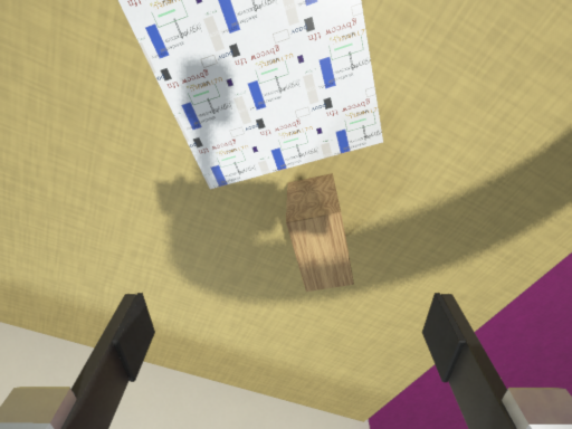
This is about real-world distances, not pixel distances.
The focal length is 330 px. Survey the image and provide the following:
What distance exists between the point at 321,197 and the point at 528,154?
0.24m

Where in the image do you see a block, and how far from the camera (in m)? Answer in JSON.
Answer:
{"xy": [317, 232], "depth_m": 0.329}

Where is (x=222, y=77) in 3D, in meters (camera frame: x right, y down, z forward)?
(-0.064, -0.138, 0.334)

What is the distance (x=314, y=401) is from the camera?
661 millimetres

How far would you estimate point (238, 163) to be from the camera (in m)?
0.39

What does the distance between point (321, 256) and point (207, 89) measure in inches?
8.23

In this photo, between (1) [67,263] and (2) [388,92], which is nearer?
(2) [388,92]

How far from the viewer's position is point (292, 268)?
0.47 meters

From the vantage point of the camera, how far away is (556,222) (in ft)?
1.37

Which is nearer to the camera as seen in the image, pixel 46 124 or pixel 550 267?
pixel 46 124

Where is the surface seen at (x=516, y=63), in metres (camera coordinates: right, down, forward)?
(0.224, -0.147, 0.320)

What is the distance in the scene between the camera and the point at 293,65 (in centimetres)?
32.6

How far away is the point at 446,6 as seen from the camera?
297 millimetres

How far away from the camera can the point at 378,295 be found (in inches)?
19.52

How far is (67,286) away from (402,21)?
561 mm

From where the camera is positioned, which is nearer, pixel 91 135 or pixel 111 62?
pixel 111 62

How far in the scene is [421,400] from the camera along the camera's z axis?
211.9 centimetres

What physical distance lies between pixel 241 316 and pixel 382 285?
225mm
